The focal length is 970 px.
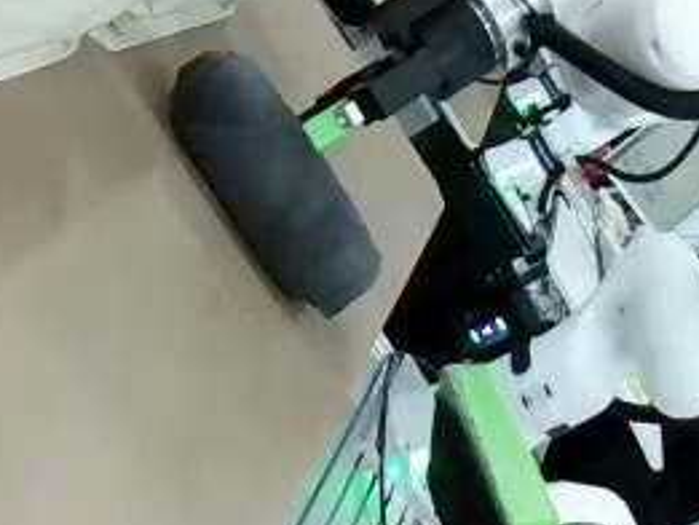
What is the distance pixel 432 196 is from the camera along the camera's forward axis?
119.3 centimetres

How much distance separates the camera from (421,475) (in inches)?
42.81

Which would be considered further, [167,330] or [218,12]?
[218,12]

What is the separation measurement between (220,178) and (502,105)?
73.02 inches

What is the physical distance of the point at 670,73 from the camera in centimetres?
64.6

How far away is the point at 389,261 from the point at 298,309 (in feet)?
0.764

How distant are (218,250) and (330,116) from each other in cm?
12.3

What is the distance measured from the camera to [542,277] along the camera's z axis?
219.8 cm

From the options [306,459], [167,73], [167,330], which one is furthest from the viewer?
[167,73]

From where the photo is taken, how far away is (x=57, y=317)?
1.634ft

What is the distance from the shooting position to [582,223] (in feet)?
8.383

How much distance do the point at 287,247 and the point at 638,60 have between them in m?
0.283

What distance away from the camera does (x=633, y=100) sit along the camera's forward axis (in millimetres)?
682

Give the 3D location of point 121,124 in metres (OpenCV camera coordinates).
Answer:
(-0.154, -0.093, 0.644)

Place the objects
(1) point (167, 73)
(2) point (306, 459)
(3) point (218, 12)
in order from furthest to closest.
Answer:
(3) point (218, 12)
(1) point (167, 73)
(2) point (306, 459)

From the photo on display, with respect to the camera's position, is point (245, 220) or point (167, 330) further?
point (245, 220)

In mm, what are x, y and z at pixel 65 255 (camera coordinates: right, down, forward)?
(-157, -2, 526)

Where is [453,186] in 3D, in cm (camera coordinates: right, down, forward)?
(22.9, -16.1, 210.2)

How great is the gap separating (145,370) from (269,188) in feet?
0.624

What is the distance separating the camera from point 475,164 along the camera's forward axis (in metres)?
2.062

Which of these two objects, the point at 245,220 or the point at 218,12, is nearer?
the point at 245,220

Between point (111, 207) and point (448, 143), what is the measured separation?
61.12 inches

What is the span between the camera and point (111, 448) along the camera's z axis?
48.8cm
